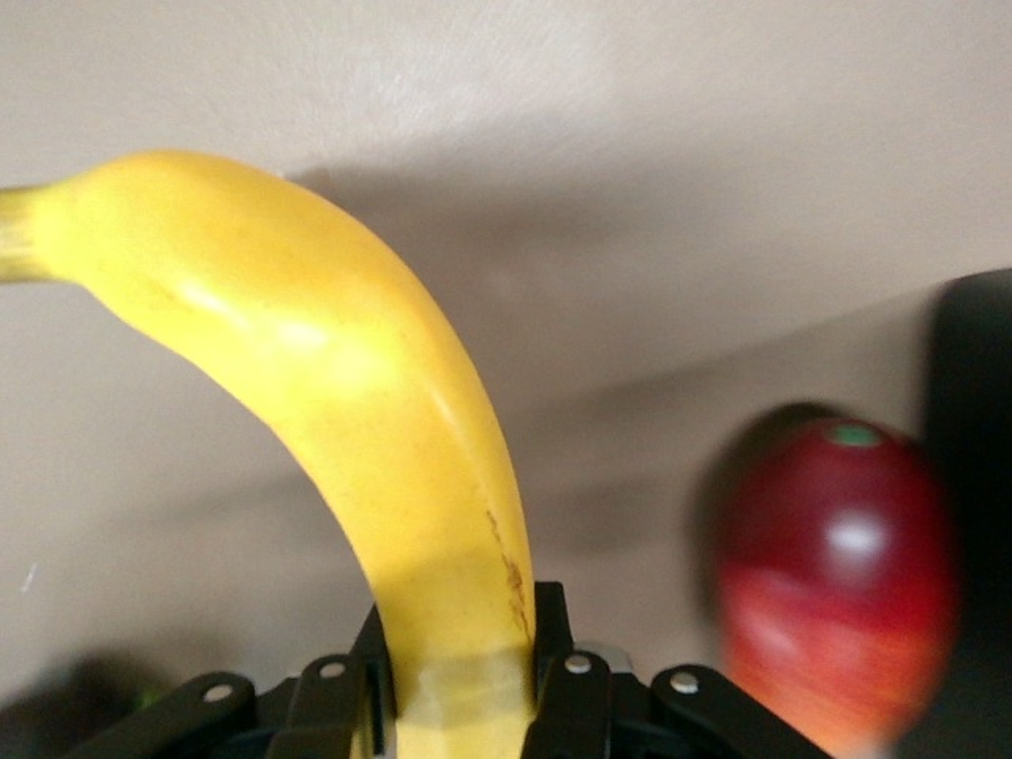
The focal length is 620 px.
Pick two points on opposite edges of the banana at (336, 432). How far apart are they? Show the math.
Physical span ≈ 12.1 cm
Opposite edges: (109, 161), (530, 663)
Span in pixels = sqrt((530 - 109)^2 + (663 - 161)^2) = 655 px
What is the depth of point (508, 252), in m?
0.180
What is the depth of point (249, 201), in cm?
10.0
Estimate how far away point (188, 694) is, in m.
0.107
